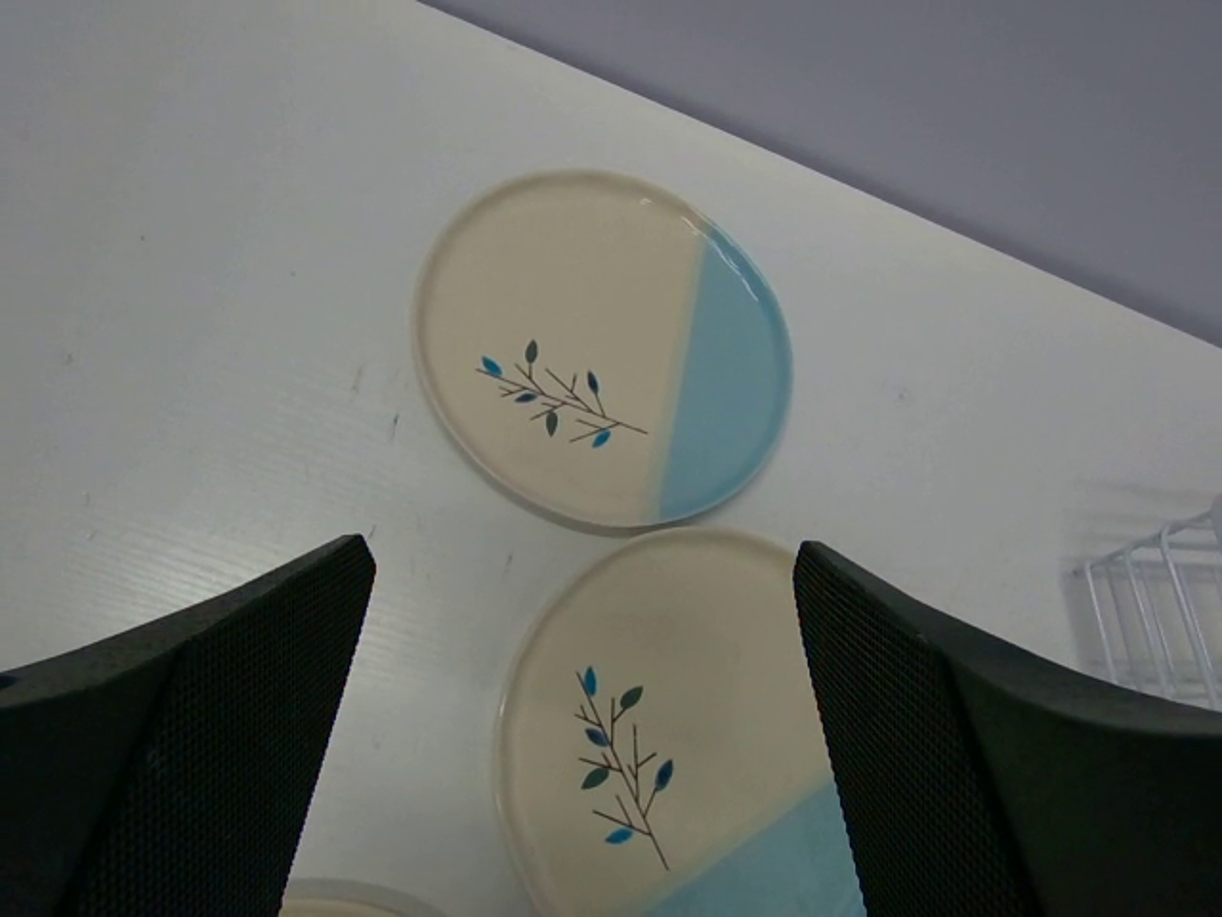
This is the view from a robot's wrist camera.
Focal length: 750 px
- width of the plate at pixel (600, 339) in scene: 21 cm
